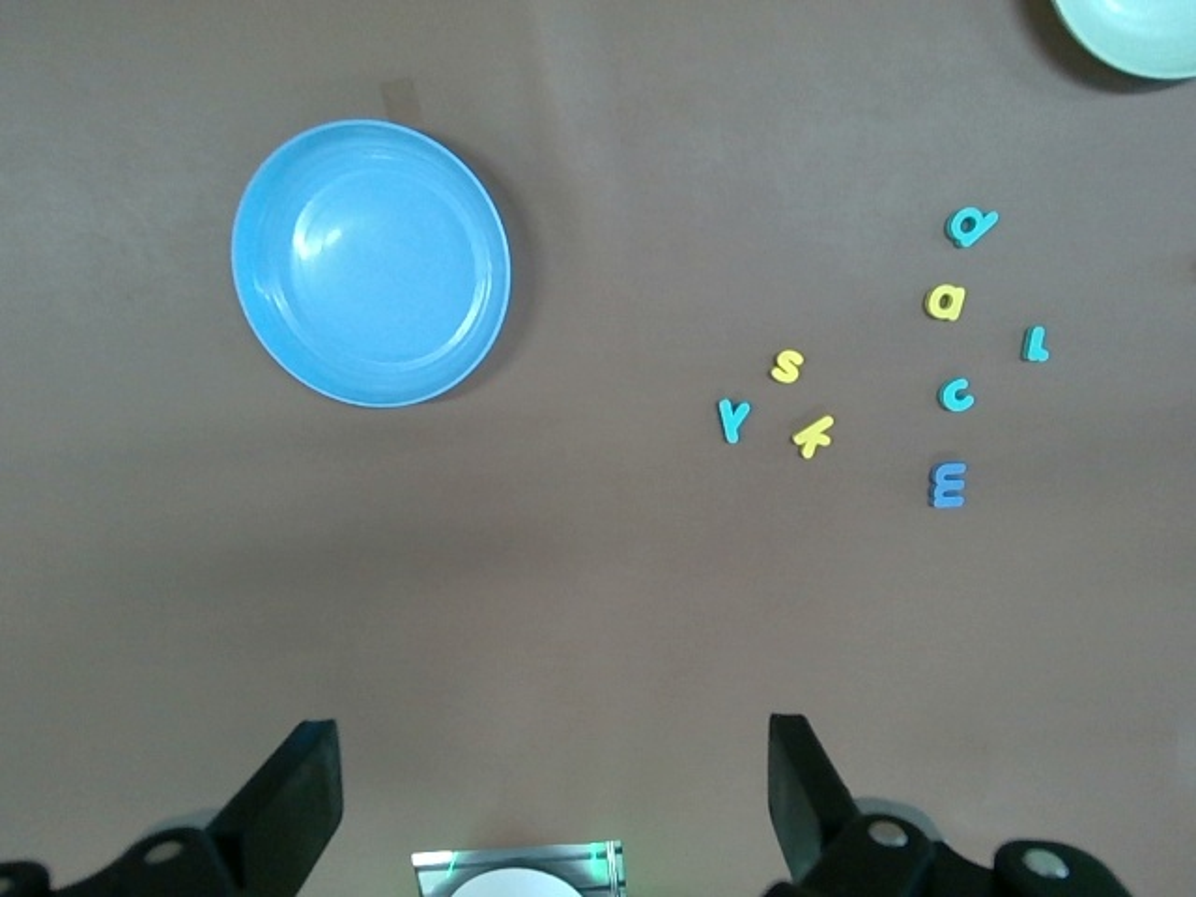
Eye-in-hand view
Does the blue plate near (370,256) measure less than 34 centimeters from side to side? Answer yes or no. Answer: Yes
